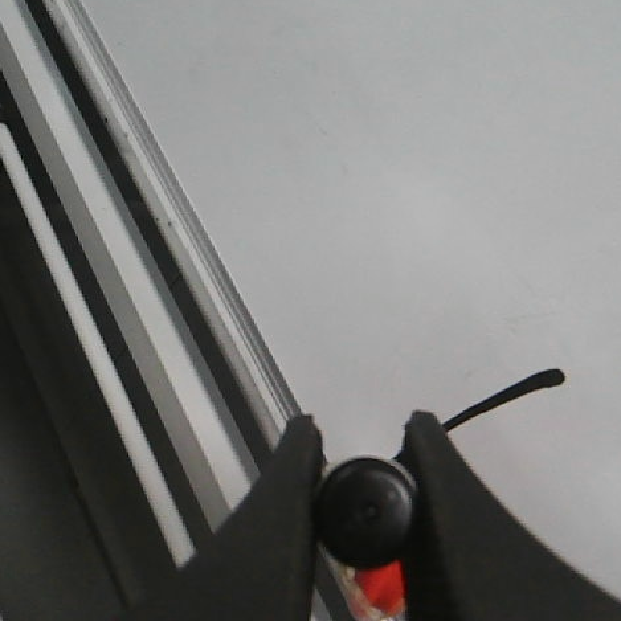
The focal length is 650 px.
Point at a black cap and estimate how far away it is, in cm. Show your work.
Location: (366, 495)
Opposite edges: (316, 504), (411, 520)
Size in the image = √((411 - 316)² + (520 - 504)²) = 96 px
Actual size ≈ 1.3 cm
Depth = focal length × actual size / size in the image = 650 × 1.3 / 96 = 8.8 cm
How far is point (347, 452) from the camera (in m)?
0.22
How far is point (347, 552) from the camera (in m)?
0.09
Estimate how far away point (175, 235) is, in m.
0.26
